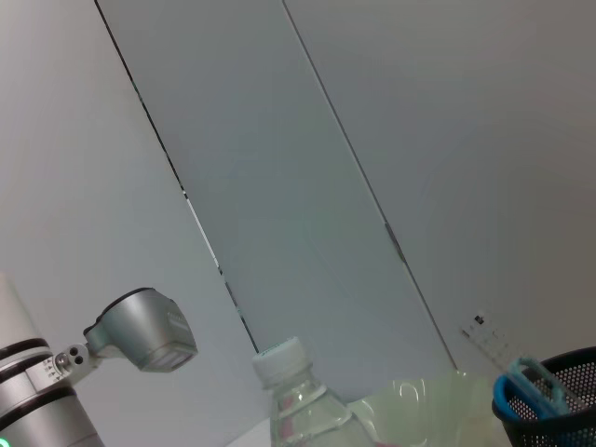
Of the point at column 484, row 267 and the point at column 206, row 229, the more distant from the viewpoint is the point at column 206, row 229.
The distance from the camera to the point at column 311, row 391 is thirty-three centimetres.
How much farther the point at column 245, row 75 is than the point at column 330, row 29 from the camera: thirteen centimetres.
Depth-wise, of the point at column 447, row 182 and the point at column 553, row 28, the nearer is the point at column 553, row 28.
